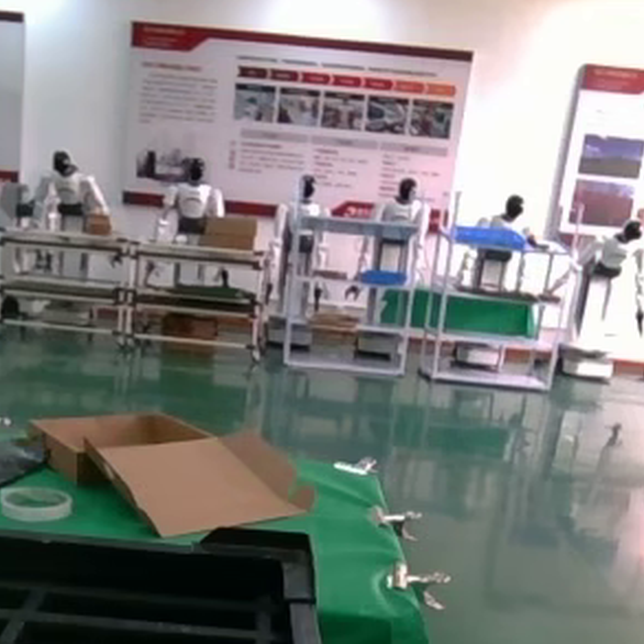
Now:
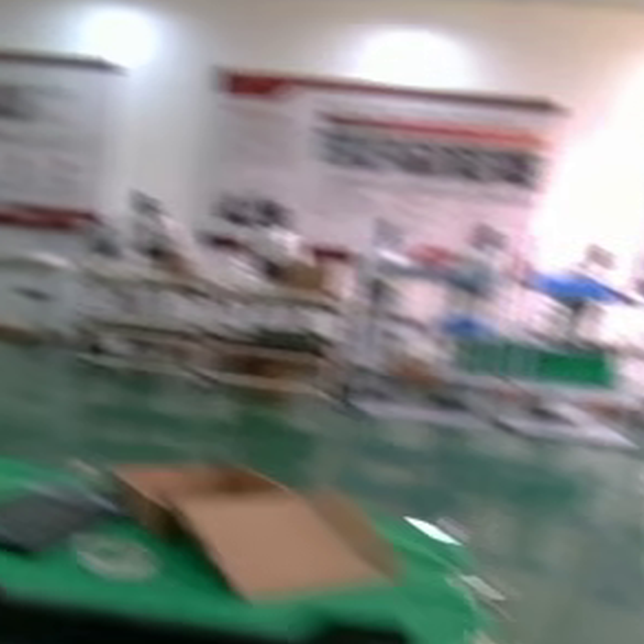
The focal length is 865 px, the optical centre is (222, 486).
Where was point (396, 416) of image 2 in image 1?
[322, 370]
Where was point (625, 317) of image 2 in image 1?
[542, 266]
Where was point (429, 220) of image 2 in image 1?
[351, 174]
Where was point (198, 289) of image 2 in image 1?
[121, 248]
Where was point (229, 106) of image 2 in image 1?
[147, 61]
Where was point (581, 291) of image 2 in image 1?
[501, 242]
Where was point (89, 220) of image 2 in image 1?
[6, 181]
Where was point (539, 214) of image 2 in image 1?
[459, 166]
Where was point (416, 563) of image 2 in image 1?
[331, 497]
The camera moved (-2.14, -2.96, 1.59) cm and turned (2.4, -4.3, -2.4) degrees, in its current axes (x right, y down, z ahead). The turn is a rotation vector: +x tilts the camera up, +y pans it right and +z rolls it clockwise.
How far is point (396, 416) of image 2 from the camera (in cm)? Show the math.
In image 1: (322, 370)
Lens distortion: small
Corrected for the turn = (322, 370) rotated by (-2.4, 4.3, 2.4) degrees = (392, 411)
Parallax in y = 411 − 416 = -5 px, too small to triangulate
Depth by eye ≈ 692.1 cm
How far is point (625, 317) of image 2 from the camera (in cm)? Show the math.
In image 1: (542, 266)
Lens distortion: small
Corrected for the turn = (542, 266) rotated by (-2.4, 4.3, 2.4) degrees = (623, 313)
Parallax in y = 313 − 317 = -4 px, too small to triangulate
Depth by eye ≈ 684.4 cm
